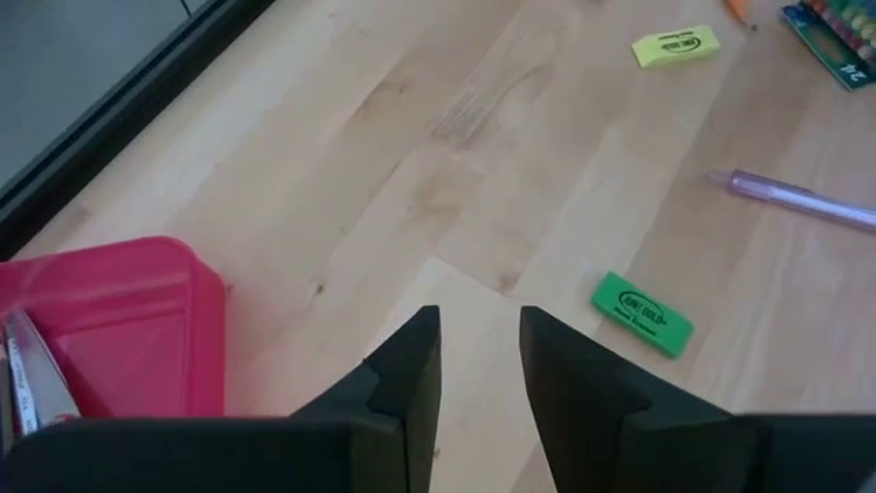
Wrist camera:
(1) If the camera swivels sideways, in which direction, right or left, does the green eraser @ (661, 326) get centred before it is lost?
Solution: right
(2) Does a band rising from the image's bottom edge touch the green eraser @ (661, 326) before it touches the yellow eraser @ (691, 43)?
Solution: yes
